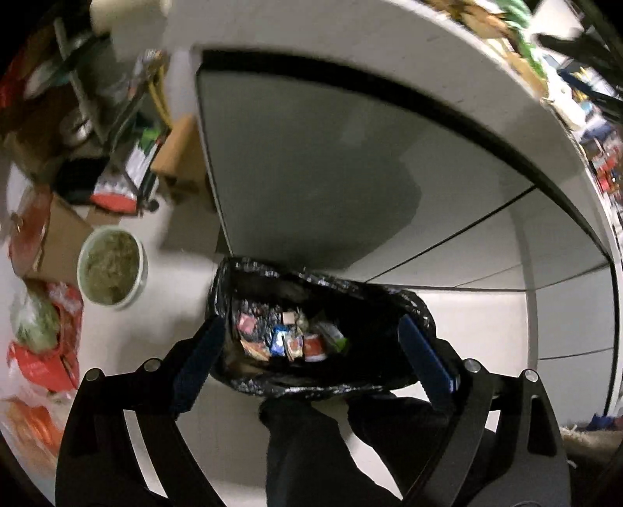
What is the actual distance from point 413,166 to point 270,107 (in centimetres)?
14.4

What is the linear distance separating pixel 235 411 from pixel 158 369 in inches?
28.83

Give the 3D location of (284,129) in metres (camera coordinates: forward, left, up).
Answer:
(0.178, 0.024, 0.102)

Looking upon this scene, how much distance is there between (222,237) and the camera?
0.776 metres

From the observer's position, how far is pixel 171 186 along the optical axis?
67.8cm

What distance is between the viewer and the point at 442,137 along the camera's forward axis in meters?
0.164

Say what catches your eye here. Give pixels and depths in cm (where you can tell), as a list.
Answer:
- black trash bag (409, 312)
- can (313, 346)
- green bowl (112, 267): 60.8 cm
- cardboard box (58, 238)

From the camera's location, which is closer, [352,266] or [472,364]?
[472,364]

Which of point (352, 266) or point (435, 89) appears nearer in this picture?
point (435, 89)

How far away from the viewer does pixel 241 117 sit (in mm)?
163

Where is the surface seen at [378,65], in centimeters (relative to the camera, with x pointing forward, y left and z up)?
(9.6, -3.5, 10.0)

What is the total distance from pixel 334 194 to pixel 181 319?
64.9 centimetres

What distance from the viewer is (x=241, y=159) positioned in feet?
0.718

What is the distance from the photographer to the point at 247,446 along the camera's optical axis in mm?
570

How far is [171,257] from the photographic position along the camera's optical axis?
2.331 ft

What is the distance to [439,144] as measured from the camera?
0.173 metres

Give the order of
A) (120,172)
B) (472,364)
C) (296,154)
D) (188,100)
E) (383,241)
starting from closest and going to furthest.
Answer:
(472,364)
(296,154)
(383,241)
(120,172)
(188,100)

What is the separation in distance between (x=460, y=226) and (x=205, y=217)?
769mm
